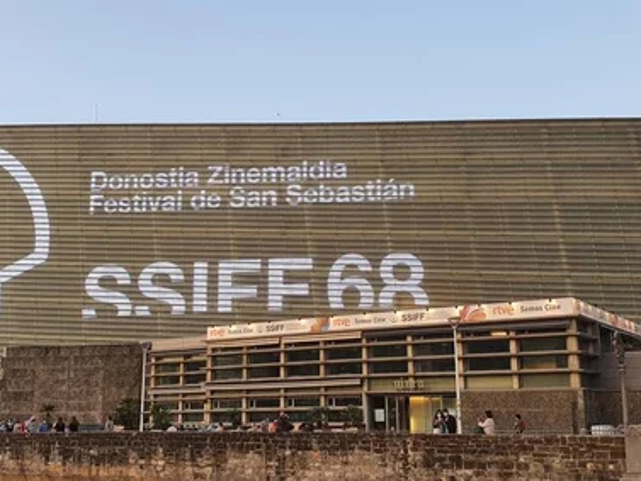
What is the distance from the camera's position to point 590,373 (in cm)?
4751

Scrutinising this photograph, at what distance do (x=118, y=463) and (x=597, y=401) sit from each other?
28605 millimetres

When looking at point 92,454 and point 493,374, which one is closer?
point 92,454

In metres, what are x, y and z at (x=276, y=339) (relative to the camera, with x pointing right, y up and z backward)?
(-3.13, -6.99, -57.21)

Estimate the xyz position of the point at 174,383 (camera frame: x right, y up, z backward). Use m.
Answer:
(-11.69, -11.43, -64.65)

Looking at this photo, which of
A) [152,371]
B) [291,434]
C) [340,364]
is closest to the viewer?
[291,434]

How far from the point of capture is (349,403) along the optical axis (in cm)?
5386

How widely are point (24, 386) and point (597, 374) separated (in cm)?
4578

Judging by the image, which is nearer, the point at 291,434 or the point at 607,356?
the point at 291,434

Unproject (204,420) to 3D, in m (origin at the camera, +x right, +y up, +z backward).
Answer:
(-8.49, -13.25, -59.38)

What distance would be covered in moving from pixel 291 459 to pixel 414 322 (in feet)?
79.0

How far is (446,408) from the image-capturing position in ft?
164

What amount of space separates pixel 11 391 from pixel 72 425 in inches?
1307

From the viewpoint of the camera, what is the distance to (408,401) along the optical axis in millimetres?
51803

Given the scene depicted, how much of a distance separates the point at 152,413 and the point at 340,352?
13.3 metres

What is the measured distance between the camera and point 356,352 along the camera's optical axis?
177ft

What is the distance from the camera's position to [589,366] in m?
48.0

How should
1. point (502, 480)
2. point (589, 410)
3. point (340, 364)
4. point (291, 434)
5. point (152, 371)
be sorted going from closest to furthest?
point (502, 480)
point (291, 434)
point (589, 410)
point (340, 364)
point (152, 371)

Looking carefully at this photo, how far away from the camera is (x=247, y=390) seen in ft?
188

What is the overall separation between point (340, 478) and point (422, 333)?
973 inches

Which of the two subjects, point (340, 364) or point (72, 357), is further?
point (72, 357)

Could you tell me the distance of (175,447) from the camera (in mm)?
31261

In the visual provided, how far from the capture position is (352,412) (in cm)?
5186
